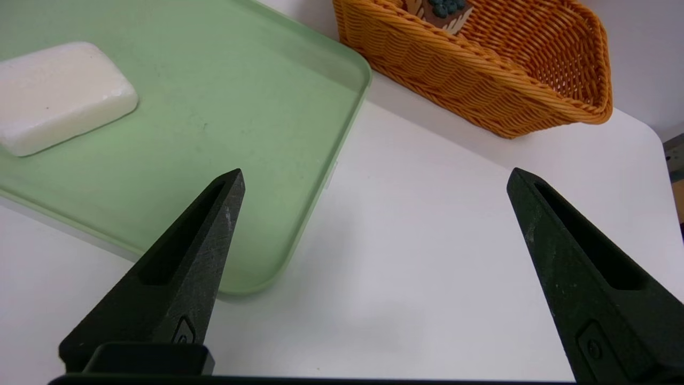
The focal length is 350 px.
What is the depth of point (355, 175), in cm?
30.4
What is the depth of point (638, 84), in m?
0.446
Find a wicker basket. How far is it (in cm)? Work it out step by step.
Location: (480, 81)
Edge pixels: (374, 69), (611, 69)
Size in pixels = 611 − 374 = 237 px
Physical size ≈ 23.1 cm
Distance = focal length × physical size / size in pixels = 350 × 23.1 / 237 = 34.1 cm
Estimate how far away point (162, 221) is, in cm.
24.0
